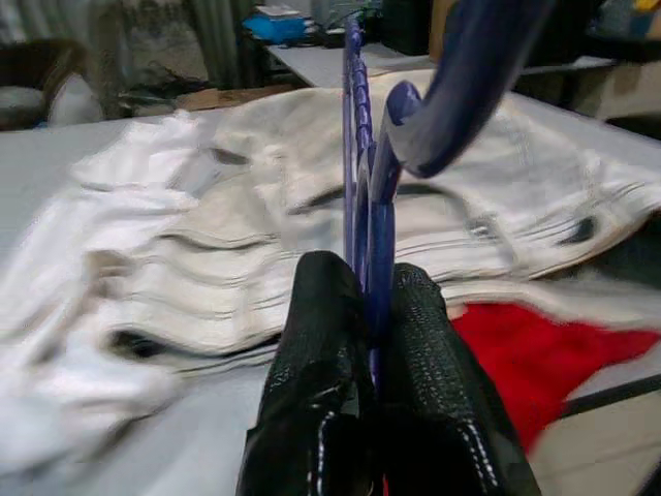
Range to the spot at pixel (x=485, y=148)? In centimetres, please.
The camera is 31.1 centimetres from the spot at pixel (x=485, y=148).

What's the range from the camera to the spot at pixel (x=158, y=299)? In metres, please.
0.261 metres.

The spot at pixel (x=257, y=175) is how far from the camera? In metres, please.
It's roughly 0.379 metres from the lens.

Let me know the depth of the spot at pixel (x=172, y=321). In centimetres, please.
Its depth is about 24.9 centimetres.

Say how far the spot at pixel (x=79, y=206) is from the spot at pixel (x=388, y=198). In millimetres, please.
Roughly 429 millimetres in a straight line.

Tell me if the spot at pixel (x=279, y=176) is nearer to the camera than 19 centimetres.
No.

